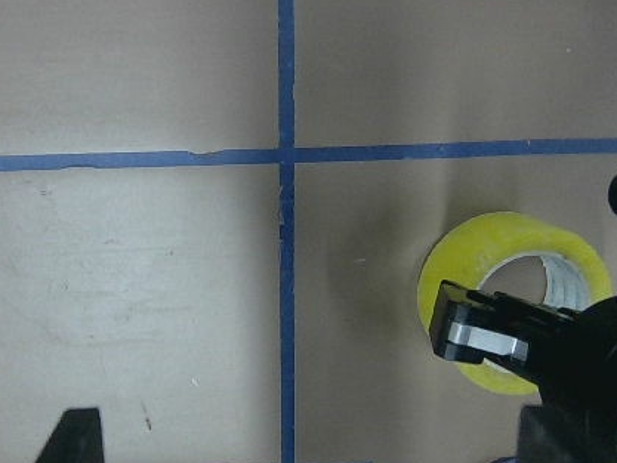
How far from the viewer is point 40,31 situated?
40.9 centimetres

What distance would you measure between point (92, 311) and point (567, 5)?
1.187 ft

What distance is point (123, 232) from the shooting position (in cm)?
44.8

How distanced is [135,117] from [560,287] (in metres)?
0.305

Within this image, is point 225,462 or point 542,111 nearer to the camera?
point 542,111

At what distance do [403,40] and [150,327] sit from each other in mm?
250

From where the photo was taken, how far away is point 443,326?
0.326 m

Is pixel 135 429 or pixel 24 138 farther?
pixel 135 429

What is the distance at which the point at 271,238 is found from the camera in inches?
18.13

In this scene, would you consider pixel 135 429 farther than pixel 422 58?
Yes

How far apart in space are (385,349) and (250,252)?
0.394ft

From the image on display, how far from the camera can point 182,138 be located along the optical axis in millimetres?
436

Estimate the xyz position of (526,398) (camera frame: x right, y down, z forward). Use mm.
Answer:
(159, 123, 515)

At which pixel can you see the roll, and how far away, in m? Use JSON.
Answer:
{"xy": [469, 265], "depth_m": 0.433}

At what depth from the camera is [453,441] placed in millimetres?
519

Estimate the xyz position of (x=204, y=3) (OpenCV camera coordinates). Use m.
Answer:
(-0.062, -0.137, 0.417)

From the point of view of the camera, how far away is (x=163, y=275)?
459 millimetres

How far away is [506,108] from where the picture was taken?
45.5 centimetres
